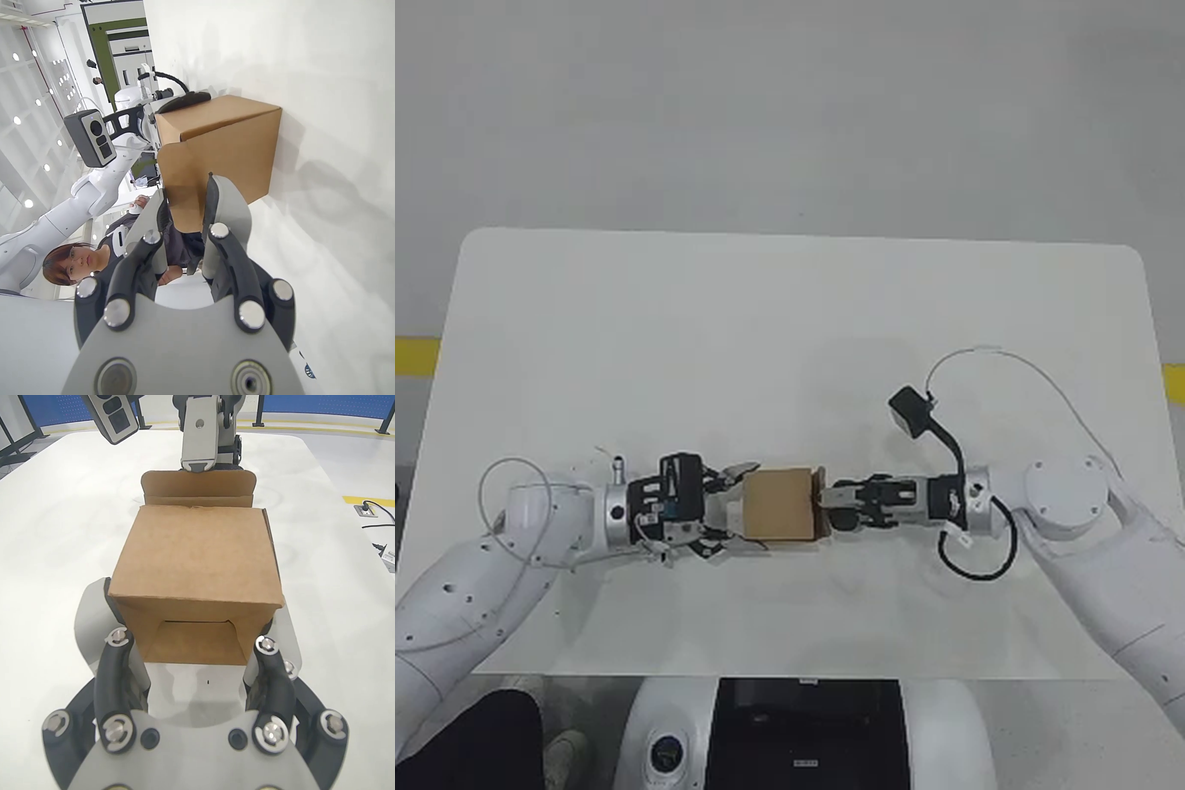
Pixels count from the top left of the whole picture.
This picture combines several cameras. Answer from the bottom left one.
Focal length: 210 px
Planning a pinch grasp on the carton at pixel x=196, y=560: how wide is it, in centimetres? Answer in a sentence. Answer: The carton at pixel x=196, y=560 is roughly 8.0 centimetres across.
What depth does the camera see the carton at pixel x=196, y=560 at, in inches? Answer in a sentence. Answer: The camera is separated from the carton at pixel x=196, y=560 by 4.1 inches.
